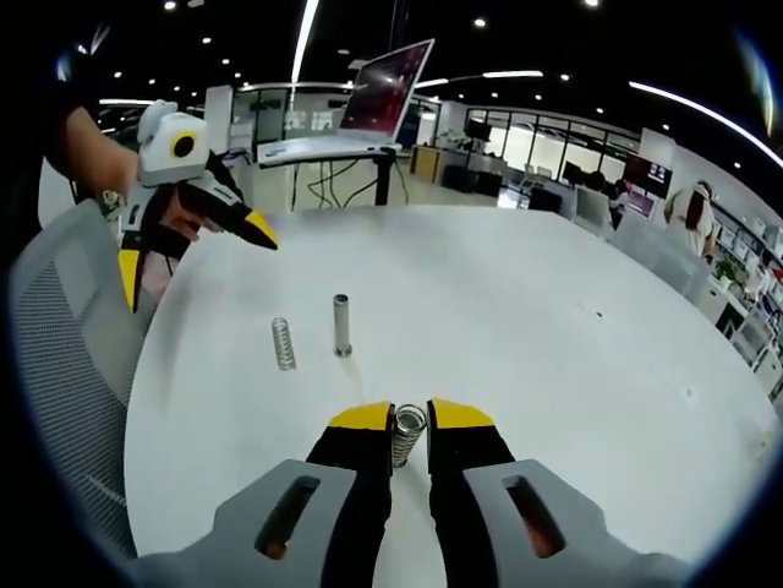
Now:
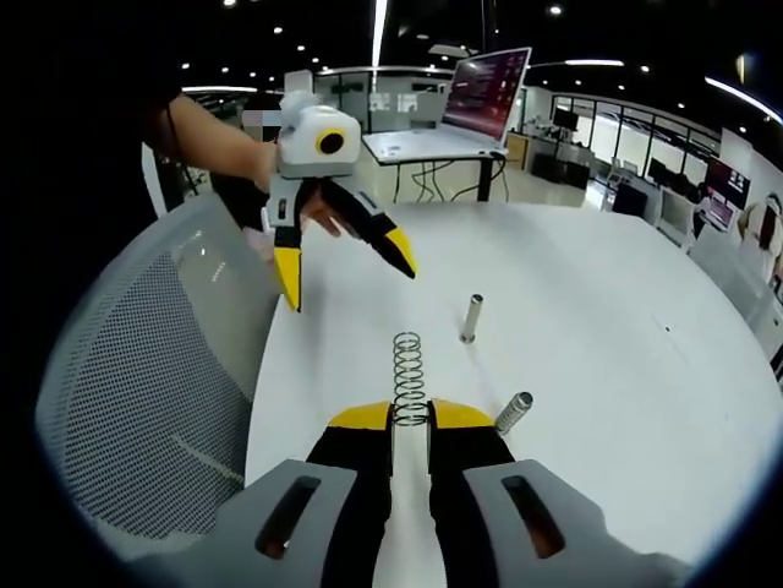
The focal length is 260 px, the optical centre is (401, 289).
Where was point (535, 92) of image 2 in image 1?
[449, 106]
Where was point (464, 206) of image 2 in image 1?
[358, 211]
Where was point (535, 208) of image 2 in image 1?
[436, 209]
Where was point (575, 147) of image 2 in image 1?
[487, 157]
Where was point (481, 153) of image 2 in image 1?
[370, 150]
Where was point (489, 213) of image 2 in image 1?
[386, 216]
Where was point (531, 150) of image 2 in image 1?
[442, 162]
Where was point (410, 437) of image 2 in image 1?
hidden
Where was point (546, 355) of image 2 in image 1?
[449, 359]
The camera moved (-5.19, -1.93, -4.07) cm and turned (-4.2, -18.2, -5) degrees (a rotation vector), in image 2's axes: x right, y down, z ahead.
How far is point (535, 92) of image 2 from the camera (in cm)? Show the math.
In image 1: (449, 106)
Lens distortion: too large to triangulate
Estimated depth ≈ 408.1 cm
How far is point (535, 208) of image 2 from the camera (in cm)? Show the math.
In image 1: (436, 209)
Lens distortion: too large to triangulate
Estimated depth ≈ 61.3 cm
